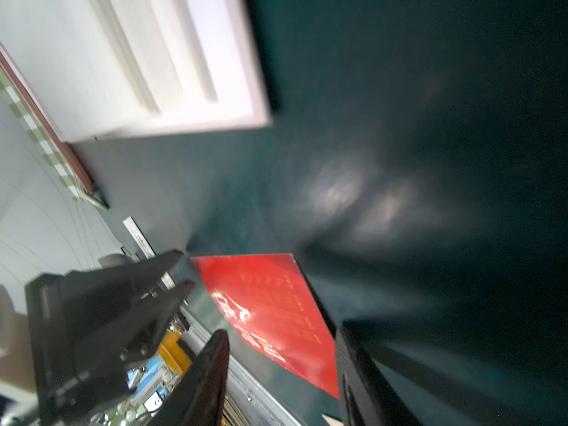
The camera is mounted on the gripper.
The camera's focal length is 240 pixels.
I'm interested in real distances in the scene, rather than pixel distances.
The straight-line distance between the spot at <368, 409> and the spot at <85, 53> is 148 mm.
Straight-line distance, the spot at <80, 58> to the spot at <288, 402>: 284 mm.
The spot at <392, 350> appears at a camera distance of 92 mm.
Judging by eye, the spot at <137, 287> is 182 mm from the camera.
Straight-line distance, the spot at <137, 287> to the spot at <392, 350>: 180 mm.
